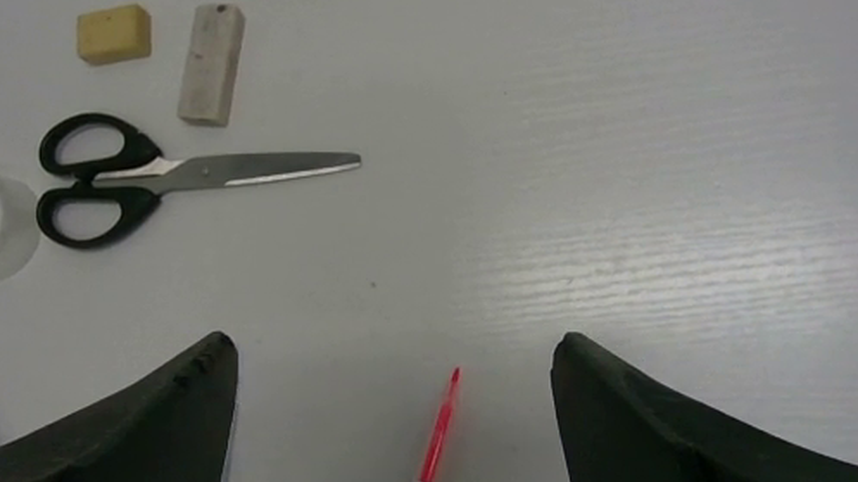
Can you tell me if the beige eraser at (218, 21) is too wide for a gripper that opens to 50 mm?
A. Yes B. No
B.
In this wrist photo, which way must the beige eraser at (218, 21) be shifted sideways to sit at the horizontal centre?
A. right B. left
A.
